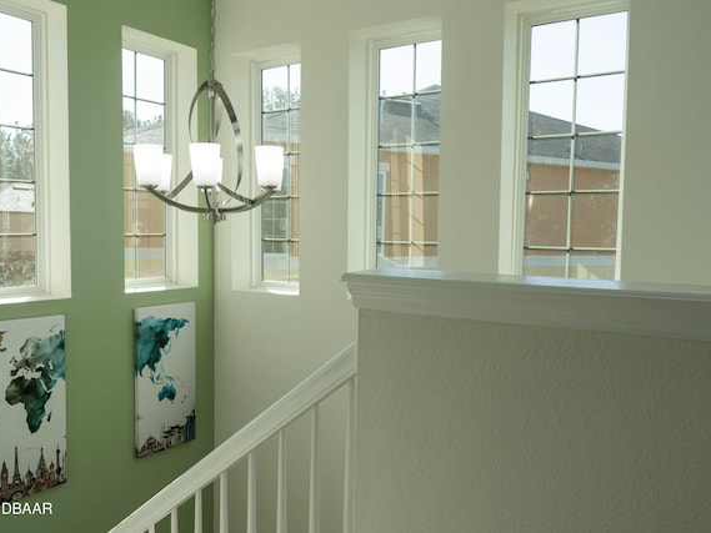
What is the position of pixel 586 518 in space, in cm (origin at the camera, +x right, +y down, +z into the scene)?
(35, 38, 99)

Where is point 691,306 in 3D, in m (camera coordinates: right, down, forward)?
(0.46, 0.05, 0.88)

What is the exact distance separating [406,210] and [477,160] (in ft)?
2.20

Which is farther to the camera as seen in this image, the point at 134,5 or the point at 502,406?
the point at 134,5

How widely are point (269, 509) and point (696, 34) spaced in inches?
147

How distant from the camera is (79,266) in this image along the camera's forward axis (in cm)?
372

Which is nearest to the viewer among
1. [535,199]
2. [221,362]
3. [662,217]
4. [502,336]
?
[502,336]

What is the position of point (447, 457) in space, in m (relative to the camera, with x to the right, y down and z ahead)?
(0.16, 0.33, 1.11)

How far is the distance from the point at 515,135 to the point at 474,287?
2.71 m

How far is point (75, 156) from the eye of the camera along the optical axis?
367cm

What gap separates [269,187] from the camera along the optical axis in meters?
2.53

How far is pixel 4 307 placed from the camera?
336 cm

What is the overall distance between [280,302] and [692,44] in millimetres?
2756

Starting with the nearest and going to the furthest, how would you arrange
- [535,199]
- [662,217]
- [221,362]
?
[662,217]
[535,199]
[221,362]

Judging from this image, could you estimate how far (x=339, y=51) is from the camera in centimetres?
395

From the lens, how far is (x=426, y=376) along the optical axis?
1128mm

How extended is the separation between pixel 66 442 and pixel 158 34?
2.54 metres

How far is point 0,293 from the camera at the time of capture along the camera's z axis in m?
3.52

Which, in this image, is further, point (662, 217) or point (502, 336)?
point (662, 217)

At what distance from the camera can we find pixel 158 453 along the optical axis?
168 inches

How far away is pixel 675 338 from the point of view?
912mm

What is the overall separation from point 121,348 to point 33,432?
0.70m

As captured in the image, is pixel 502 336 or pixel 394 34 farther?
pixel 394 34
